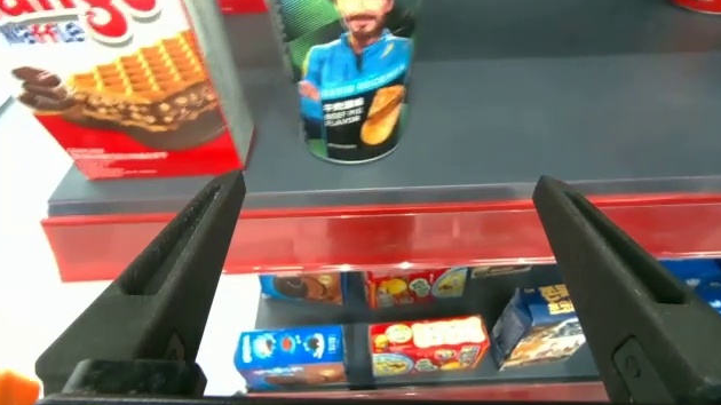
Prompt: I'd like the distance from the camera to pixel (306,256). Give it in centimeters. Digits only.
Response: 20.5

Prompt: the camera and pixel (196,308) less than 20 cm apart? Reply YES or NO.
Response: YES

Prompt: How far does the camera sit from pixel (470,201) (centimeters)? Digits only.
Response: 19.6

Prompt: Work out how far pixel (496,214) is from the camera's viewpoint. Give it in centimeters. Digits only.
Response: 19.5

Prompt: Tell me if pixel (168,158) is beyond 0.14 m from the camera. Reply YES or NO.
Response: YES

